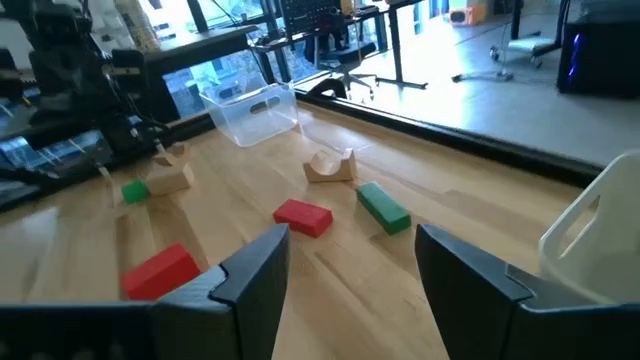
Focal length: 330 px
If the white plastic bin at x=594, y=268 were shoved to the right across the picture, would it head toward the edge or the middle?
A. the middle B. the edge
B
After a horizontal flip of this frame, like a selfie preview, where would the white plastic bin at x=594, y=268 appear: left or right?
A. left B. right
A
